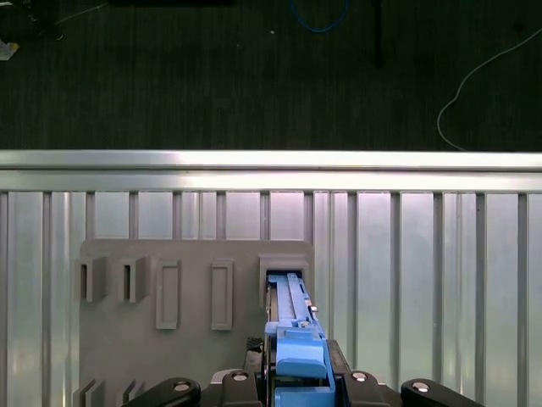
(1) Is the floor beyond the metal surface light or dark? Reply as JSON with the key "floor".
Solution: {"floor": "dark"}
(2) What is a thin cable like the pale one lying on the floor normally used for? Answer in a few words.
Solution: Carrying power or data
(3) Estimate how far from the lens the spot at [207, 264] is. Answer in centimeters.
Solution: Approx. 29cm
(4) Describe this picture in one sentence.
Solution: A robot's wrist camera looks down at a ridged metal surface holding a grey plate with raised rectangular slots, with black and blue gripper parts at the bottom and a dark floor beyond.
